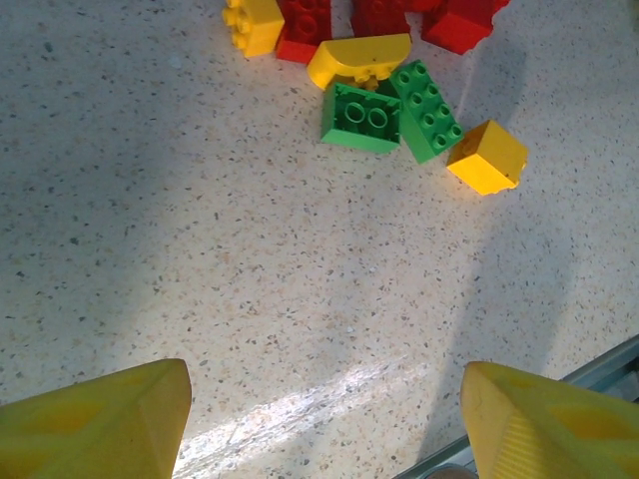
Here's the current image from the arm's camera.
> Give me the range from the camera to the spot at (3, 363). (Unit: centimeters) Number only.
18.2
> Estimate the distance between the camera and the yellow cube-like brick at pixel (487, 157). (Unit: centimeters) Number only.
26.0
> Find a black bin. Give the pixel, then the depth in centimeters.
no black bin in view
